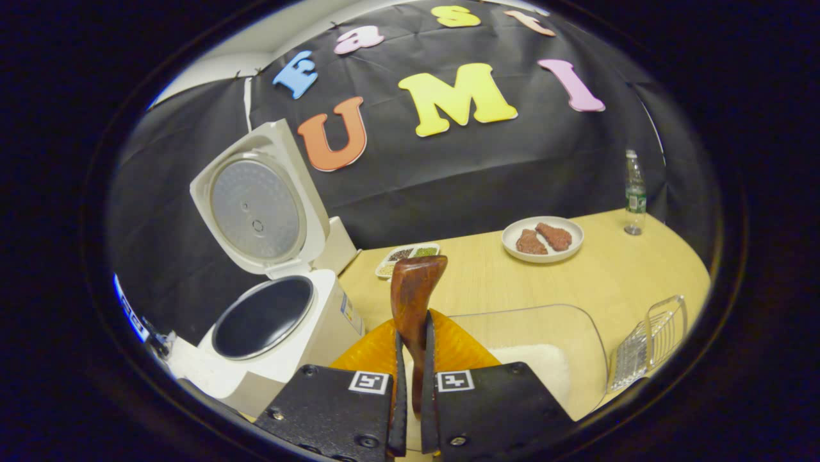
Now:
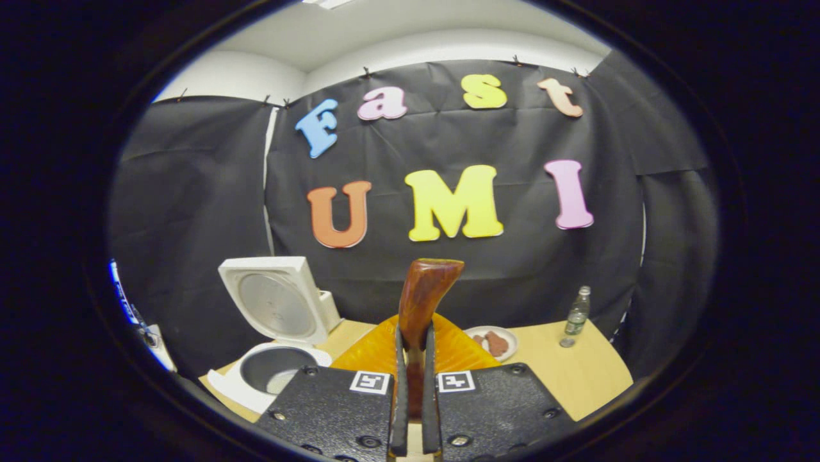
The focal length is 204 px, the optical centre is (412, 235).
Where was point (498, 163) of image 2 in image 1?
[490, 61]
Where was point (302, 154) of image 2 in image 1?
[285, 100]
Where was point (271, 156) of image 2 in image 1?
[253, 114]
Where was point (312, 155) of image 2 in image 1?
[295, 97]
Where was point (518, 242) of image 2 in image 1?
[537, 122]
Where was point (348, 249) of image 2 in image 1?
[350, 165]
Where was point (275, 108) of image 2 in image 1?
[248, 78]
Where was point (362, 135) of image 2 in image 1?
[344, 64]
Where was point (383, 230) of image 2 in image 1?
[386, 135]
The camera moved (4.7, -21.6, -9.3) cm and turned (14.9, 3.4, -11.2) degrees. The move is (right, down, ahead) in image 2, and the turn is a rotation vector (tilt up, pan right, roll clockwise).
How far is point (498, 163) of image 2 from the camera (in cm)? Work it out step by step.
In image 1: (490, 61)
Lens distortion: too large to triangulate
Depth ≈ 69.9 cm
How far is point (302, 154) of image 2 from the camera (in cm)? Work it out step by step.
In image 1: (285, 100)
Lens distortion: too large to triangulate
Depth ≈ 89.0 cm
